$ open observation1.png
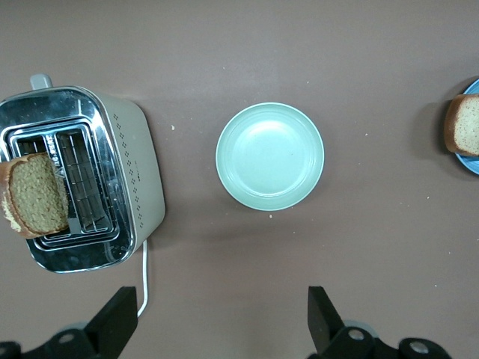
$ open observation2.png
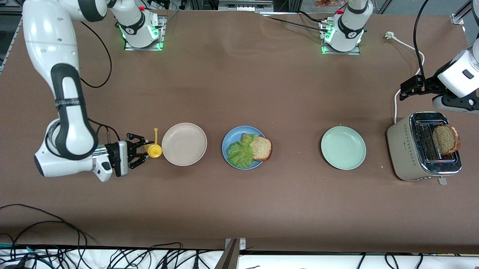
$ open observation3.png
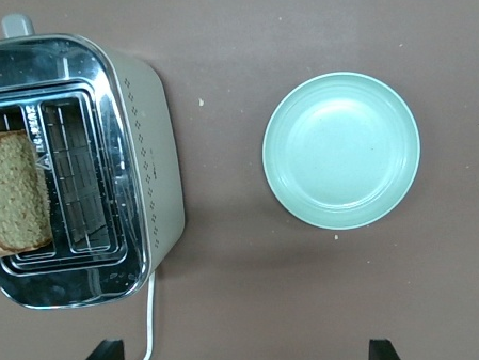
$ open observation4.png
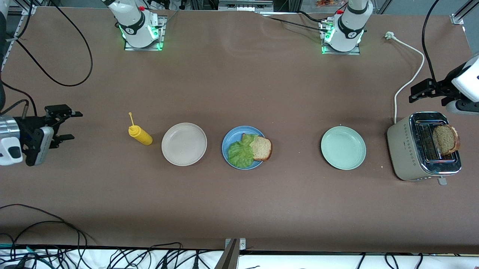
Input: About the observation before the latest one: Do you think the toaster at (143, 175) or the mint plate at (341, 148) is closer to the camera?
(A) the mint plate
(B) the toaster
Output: B
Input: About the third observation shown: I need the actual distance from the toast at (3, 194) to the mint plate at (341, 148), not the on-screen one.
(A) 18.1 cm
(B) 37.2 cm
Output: B
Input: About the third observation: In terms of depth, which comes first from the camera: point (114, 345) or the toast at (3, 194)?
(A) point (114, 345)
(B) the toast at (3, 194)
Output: A
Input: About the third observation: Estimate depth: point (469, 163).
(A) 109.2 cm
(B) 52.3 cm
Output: B
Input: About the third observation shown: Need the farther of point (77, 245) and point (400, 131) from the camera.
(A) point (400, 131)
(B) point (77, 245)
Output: A
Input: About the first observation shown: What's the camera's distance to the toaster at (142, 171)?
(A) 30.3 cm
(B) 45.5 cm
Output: B
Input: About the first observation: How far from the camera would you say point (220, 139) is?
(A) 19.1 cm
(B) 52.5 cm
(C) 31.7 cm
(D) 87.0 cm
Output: B
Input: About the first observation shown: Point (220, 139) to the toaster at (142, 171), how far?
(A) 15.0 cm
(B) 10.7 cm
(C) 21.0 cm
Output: A
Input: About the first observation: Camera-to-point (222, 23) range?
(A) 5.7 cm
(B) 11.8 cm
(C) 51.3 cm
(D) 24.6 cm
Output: C
